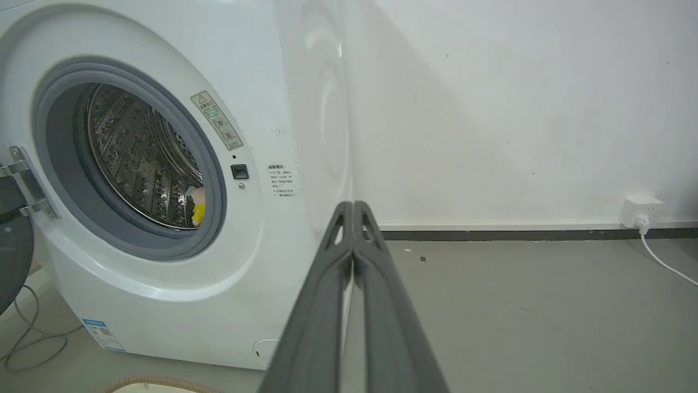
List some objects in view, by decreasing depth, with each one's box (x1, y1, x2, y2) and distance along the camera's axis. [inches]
- white wall socket: [619, 196, 664, 228]; 31.5 in
- white washing machine: [0, 0, 352, 369]; 31.2 in
- white power cord: [635, 215, 698, 287]; 31.0 in
- yellow cloth: [191, 203, 205, 223]; 24.4 in

